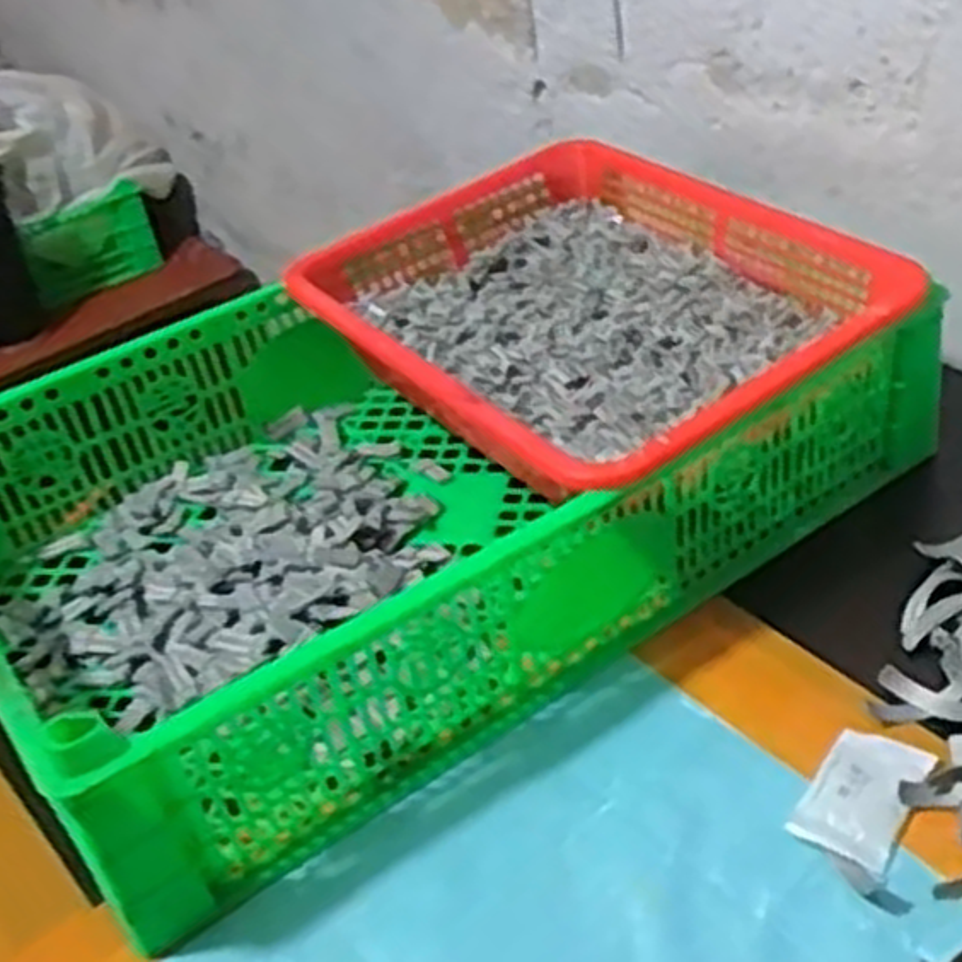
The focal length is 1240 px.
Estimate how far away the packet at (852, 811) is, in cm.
50.1
